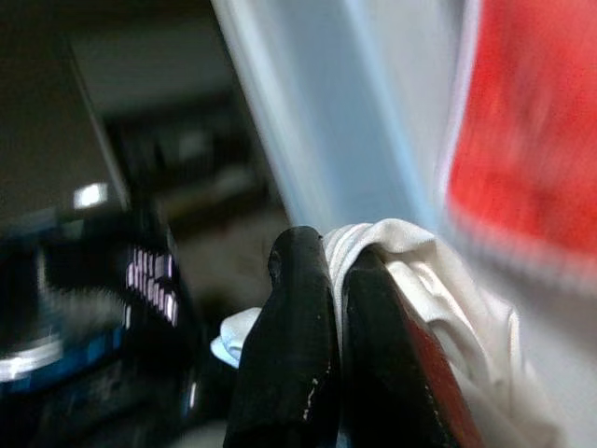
The surface at [478, 328] has a depth from the camera of 9.1 cm.
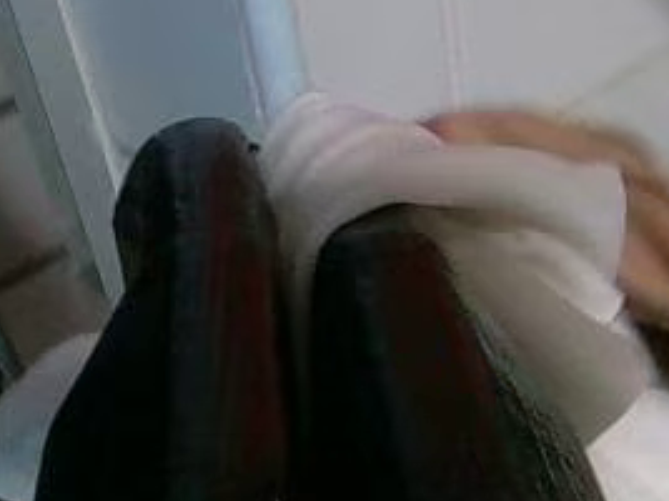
The surface at [151, 86] has a depth from the camera of 35.2 cm.
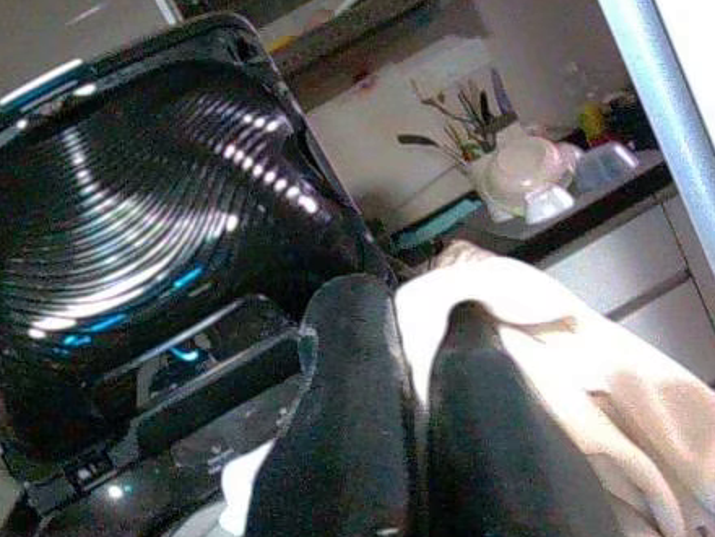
The surface at [95, 388] has a depth from the camera of 71.7 cm.
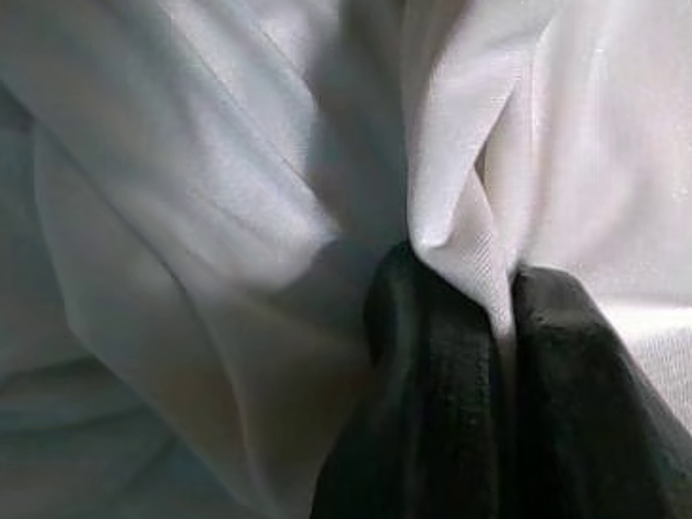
The surface at [691, 229] has a depth from the camera of 10.3 cm.
